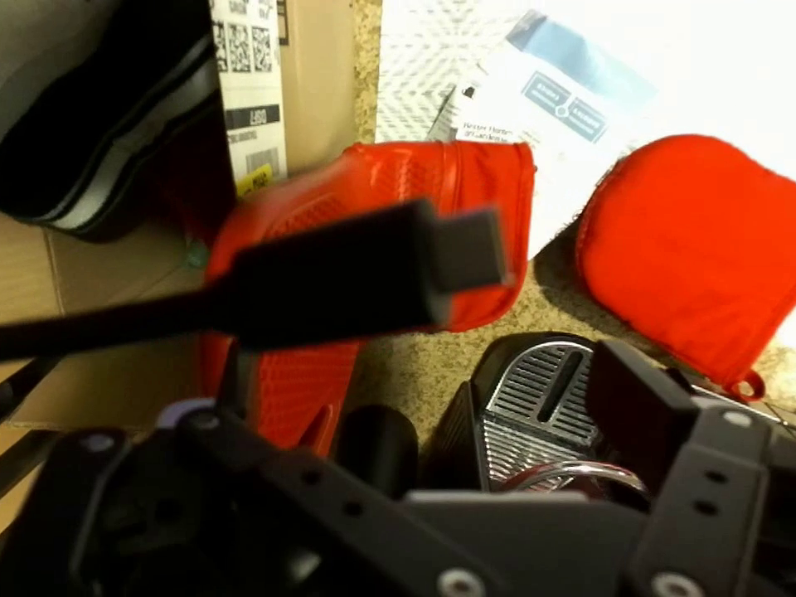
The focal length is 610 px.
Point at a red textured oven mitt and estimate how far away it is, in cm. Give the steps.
Location: (706, 249)
Edge pixels: (652, 340), (753, 161)
Size in pixels = sqrt((753 - 652)^2 + (340 - 161)^2) = 206 px
Actual size ≈ 13.5 cm
Distance from the camera = focal length * actual size / size in pixels = 610 * 13.5 / 206 = 40.0 cm
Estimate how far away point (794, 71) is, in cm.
41.7
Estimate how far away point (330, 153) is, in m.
0.374
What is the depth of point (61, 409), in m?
0.333
